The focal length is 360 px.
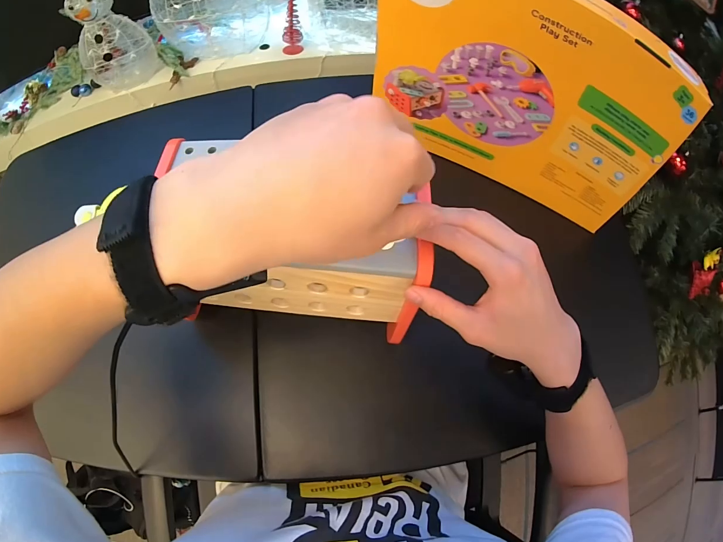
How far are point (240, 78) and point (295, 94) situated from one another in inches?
30.83

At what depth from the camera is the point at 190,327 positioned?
1.310 feet

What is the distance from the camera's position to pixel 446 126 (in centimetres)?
46.0

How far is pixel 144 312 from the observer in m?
0.135

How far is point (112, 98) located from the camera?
1.061 metres

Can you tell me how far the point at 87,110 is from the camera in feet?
3.515

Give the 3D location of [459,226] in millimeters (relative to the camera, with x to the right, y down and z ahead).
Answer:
(70, -31, 251)

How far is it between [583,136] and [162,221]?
459 mm

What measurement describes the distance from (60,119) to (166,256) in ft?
5.538

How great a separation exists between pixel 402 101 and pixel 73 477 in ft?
3.418

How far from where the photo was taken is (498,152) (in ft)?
1.516

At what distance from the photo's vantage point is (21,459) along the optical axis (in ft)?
0.389

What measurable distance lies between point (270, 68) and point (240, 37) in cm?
17.4

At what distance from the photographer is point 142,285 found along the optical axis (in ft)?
0.419

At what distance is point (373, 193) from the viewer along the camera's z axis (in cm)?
15.3

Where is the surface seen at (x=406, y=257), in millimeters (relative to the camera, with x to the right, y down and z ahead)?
(34, -10, 277)

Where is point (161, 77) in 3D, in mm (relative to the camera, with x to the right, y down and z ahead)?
(-728, -765, 1088)
